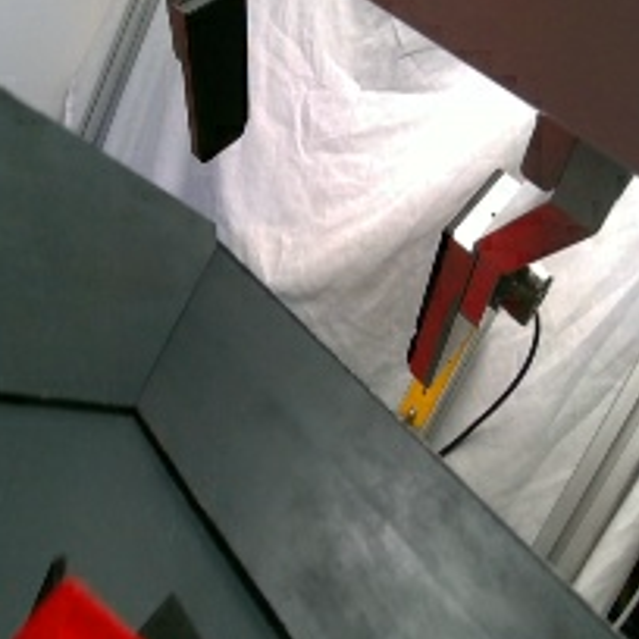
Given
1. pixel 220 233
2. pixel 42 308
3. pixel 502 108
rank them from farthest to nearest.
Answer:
pixel 220 233, pixel 502 108, pixel 42 308

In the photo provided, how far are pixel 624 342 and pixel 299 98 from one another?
0.492 m

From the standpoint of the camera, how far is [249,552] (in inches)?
16.87

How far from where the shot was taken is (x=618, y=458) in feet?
1.584

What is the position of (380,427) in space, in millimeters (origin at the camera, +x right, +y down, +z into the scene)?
(62, 84, 512)

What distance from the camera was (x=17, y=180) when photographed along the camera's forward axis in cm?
41.6

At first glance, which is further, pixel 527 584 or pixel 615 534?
pixel 615 534

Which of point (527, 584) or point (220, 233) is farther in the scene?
point (220, 233)

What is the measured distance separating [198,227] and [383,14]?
1.208 ft

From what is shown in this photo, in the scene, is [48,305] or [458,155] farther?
[458,155]

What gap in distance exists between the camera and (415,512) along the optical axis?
1.519 feet

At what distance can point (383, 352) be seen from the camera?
0.644m

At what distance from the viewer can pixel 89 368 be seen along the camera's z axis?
1.513 feet

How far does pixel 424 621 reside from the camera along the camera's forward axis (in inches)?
16.10

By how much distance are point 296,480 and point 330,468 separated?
0.036 m

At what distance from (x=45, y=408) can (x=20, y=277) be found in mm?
90

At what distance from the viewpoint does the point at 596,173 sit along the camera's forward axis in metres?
0.088

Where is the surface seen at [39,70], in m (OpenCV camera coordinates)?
(-0.543, -0.363, 0.910)

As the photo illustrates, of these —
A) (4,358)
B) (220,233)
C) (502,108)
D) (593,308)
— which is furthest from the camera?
(220,233)

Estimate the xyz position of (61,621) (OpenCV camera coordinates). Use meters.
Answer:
(-0.081, 0.072, 0.147)

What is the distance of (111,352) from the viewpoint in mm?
487

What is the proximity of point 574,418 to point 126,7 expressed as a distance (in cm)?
95.6

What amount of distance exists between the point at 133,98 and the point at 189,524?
72.4 centimetres
